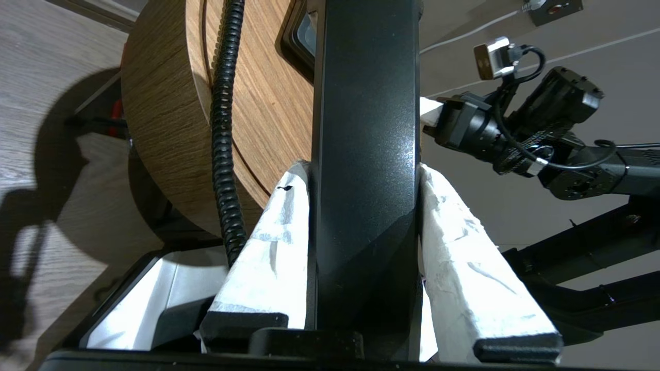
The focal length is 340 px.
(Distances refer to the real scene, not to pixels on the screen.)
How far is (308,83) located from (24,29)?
0.661 metres

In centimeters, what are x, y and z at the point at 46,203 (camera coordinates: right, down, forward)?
(-55.7, 2.6, 63.9)

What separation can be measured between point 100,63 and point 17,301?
1.649ft

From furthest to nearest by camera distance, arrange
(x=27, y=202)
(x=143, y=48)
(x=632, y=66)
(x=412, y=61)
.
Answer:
(x=632, y=66)
(x=27, y=202)
(x=143, y=48)
(x=412, y=61)

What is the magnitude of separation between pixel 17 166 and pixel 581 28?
1.231 metres

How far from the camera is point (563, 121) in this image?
14.32 inches

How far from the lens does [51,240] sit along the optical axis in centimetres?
63.9

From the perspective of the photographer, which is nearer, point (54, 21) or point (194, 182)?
point (194, 182)

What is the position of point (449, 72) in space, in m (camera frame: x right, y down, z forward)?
(0.346, -0.354, 1.007)

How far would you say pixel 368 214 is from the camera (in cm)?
9.7

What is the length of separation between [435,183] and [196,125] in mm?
231

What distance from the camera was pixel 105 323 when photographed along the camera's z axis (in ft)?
1.492

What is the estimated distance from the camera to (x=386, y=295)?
0.095 meters

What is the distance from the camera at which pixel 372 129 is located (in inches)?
3.88

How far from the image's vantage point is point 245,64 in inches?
11.94

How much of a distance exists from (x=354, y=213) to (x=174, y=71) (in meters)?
0.246

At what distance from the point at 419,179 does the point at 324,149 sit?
0.030 m

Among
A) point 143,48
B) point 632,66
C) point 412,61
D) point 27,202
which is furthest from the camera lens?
point 632,66

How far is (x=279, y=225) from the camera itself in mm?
78

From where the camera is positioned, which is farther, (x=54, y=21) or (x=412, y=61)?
(x=54, y=21)

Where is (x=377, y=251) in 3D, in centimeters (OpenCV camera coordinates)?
(1.2, 1.7, 9.6)

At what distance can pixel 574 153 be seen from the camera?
1.267 ft
